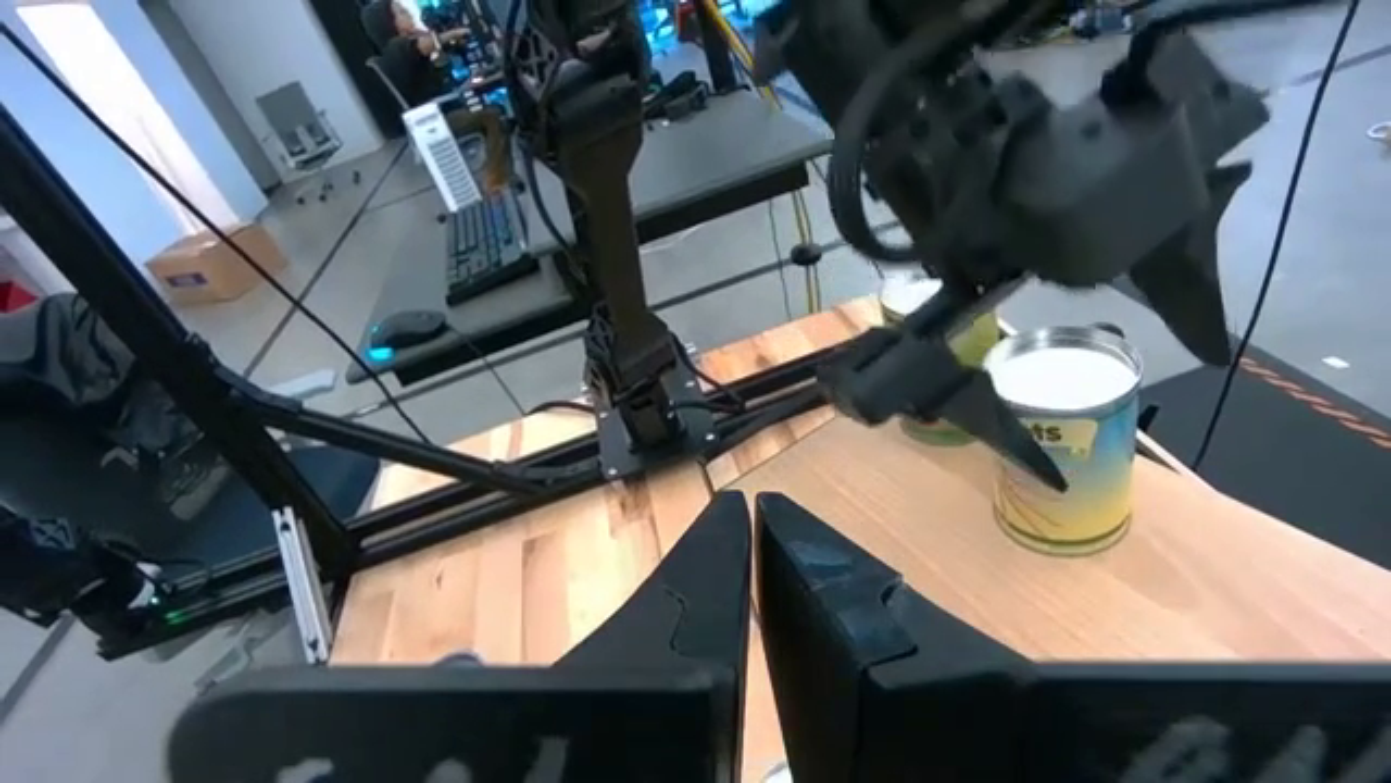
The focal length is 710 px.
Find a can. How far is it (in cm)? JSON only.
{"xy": [1066, 370], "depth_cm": 32.8}
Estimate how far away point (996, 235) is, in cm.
24.4
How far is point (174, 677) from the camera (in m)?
1.861
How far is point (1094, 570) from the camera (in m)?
0.351
